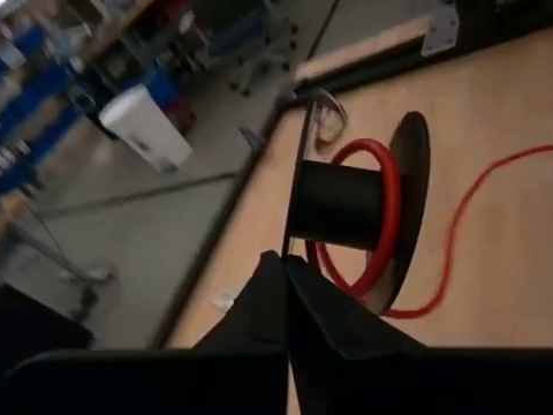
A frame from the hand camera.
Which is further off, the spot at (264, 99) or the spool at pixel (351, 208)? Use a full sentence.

When the spot at (264, 99) and the spool at pixel (351, 208) are compared by camera distance, the farther is the spot at (264, 99).

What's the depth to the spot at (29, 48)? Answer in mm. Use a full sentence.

In this image, the depth of the spot at (29, 48) is roughly 4042 mm.

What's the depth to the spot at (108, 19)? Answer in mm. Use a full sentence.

Measured from the camera, the spot at (108, 19) is 3205 mm away.

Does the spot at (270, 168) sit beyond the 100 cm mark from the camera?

Nope

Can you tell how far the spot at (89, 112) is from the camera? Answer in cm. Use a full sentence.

In this image, the depth of the spot at (89, 112) is roughly 356.6 cm.

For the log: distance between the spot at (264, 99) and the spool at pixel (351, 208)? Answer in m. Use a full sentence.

A straight line from the spot at (264, 99) to the spool at pixel (351, 208) would be 2.816 m long.

